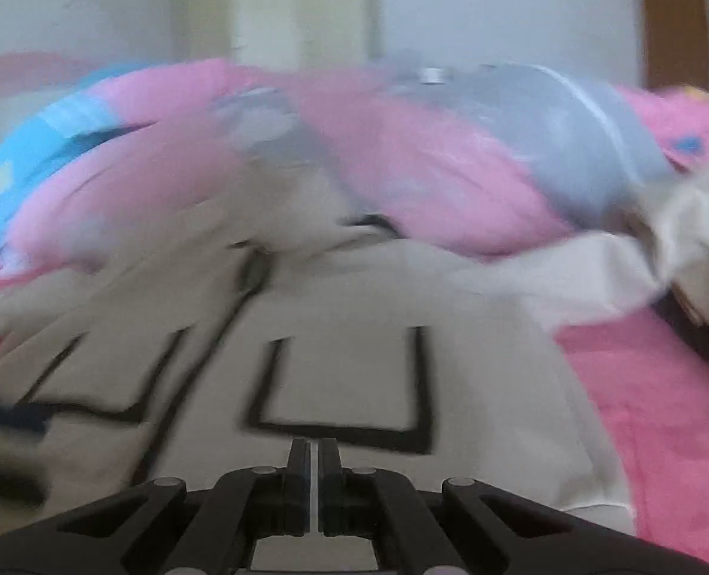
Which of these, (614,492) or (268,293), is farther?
(268,293)

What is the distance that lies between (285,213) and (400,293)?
0.139 m

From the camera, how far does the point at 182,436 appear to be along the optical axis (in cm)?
22.9

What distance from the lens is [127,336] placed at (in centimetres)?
34.8

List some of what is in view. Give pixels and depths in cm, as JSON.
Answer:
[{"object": "bed", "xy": [679, 412], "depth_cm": 26.0}]

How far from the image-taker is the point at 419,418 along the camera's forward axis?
0.816ft

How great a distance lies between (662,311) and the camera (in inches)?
16.48

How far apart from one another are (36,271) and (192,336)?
40.3 centimetres

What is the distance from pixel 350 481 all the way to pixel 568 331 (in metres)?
0.337

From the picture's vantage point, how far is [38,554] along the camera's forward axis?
0.155 feet

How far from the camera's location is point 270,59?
2.036 metres

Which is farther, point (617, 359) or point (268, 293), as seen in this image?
point (268, 293)

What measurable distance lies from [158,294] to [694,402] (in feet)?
1.629

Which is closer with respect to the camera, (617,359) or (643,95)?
(617,359)

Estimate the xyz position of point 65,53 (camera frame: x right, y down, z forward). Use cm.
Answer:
(-109.9, -98.3, 132.9)

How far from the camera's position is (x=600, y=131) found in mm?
505

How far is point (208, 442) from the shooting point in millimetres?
226

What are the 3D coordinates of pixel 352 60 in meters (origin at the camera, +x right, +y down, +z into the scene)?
(0.009, -1.133, 2.029)
